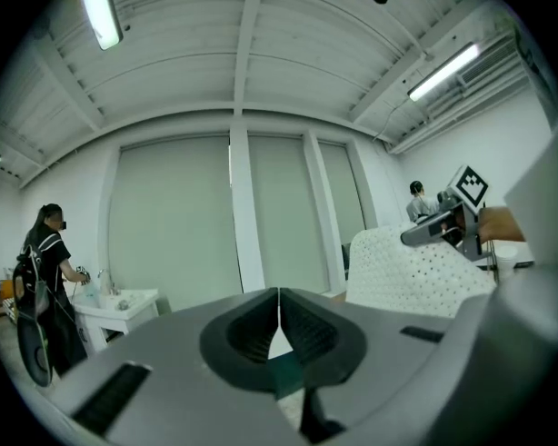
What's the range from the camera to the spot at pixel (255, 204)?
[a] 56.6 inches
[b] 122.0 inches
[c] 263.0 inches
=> a
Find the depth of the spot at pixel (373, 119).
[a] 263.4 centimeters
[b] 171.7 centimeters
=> b
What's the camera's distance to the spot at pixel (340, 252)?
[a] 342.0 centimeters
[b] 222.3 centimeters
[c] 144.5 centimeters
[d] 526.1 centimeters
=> c
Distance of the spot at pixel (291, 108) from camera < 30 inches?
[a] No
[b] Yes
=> a
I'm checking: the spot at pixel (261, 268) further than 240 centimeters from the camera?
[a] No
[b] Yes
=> a
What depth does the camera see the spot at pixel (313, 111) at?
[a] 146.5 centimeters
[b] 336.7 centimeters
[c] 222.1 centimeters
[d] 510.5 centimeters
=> a
